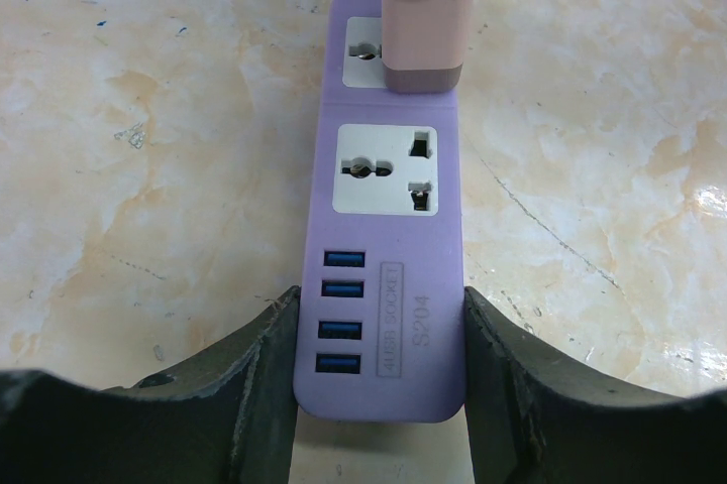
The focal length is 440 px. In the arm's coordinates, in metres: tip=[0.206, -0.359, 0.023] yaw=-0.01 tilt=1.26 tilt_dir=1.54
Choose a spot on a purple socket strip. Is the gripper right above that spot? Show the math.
Purple socket strip: at (379, 360)
Where the gripper would land: (381, 298)
Gap right in the image ~ -0.002 m
Gap up in the image ~ -0.023 m
Image right, in the arm's axes = (cos(yaw), sin(yaw)) = (cos(-0.01), sin(-0.01)) = (1.000, -0.010)
Image up, in the arm's axes = (-sin(yaw), cos(yaw)) = (0.010, 1.000)
Move = gap right * image right + gap up * image up = -0.002 * (1.000, -0.010) + (-0.023) * (0.010, 1.000) = (-0.002, -0.023) m
Target = tip + move = (0.206, -0.359) + (-0.002, -0.023) = (0.204, -0.382) m
Length of the move = sqrt((-0.002)**2 + (-0.023)**2) = 0.023 m
Lined up (within 0.02 m)? 0.023 >= 0.02, so no
